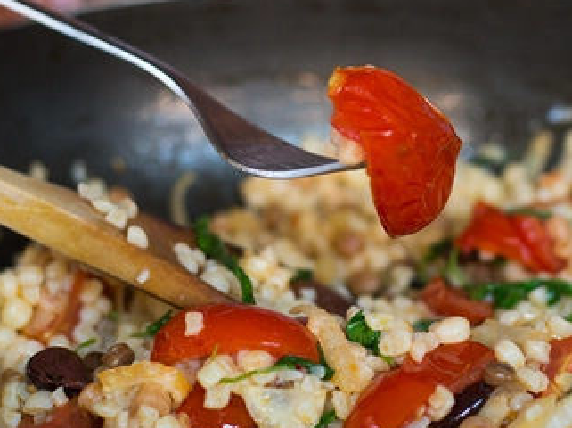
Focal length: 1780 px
Of the black olive at pixel (57,370) and the spot at (560,227), the camera is closer to the black olive at pixel (57,370).
A straight line from the black olive at pixel (57,370) to the metal fork at pixel (202,106) would be 8.1 cm long.
The camera's distance to the spot at (302,205) is greater than its distance to the halved cherry tomato at pixel (396,145) by 11.2 cm.
The distance between the camera and the spot at (326,243) comes out to 51.6 cm.
The metal fork appears at a camera distance of 45.5 cm.
The estimated distance from the halved cherry tomato at pixel (396,145) to the spot at (302,205) is 11.6 cm.
Relative to the camera, the spot at (412,207) sits at a depth of 41.9 cm.
